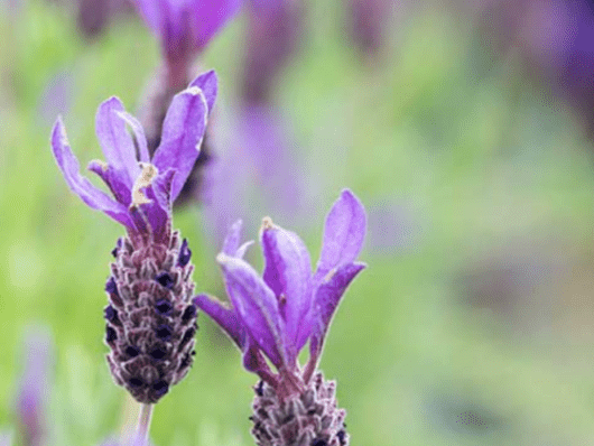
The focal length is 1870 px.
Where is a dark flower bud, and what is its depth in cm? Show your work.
Position in the image: (150, 316)
Opposite edges: (148, 401), (152, 240)
Span in the image = sqrt((152 - 148)^2 + (401 - 240)^2) = 161 px
Physical span: about 2.2 cm
Depth = focal length * physical span / span in the image = 1870 * 2.2 / 161 = 25.6 cm
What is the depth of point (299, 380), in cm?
25.6
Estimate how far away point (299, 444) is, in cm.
25.6
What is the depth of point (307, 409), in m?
0.256
